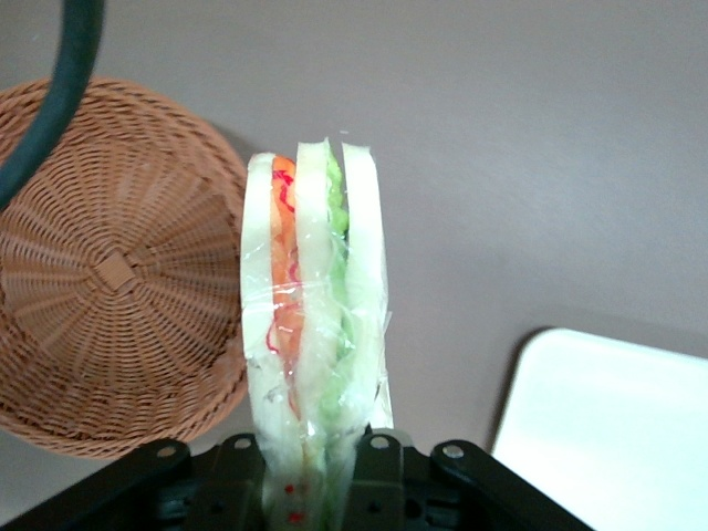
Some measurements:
The camera's distance to the sandwich at (314, 314) comes out to 13.7 centimetres.
From where the picture was taken, pixel (571, 498) is about 39.1 centimetres away.
The depth of pixel (615, 97) is 34.4 centimetres.
The camera sees pixel (336, 194) at a depth of 16.0 centimetres.
Pixel (320, 124) lies at roughly 35.3 centimetres from the camera.
The camera's distance to pixel (158, 61) comes out to 34.9 centimetres.
